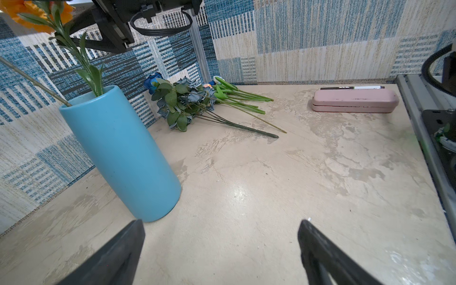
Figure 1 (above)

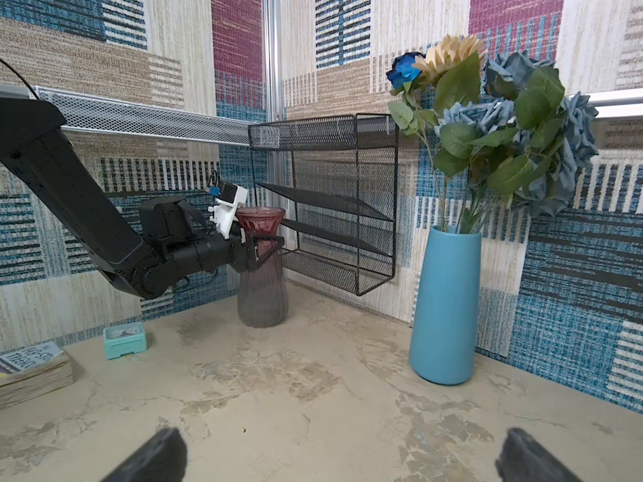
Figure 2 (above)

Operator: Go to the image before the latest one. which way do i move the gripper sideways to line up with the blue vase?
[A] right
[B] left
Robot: B
